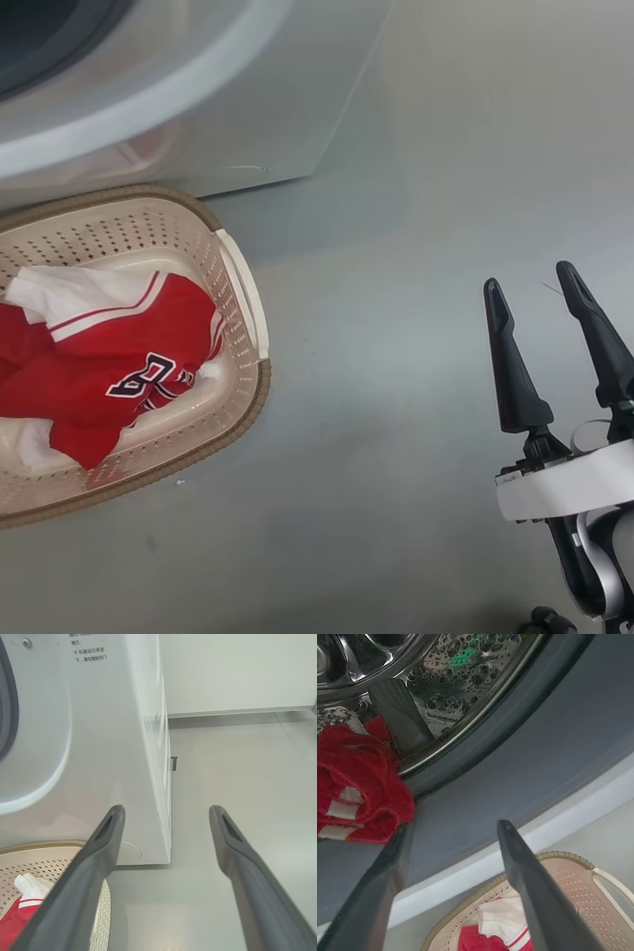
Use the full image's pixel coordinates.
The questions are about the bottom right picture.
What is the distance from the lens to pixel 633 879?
416mm

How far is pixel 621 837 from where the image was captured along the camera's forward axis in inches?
17.57

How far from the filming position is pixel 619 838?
1.463ft

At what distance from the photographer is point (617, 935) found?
274 mm

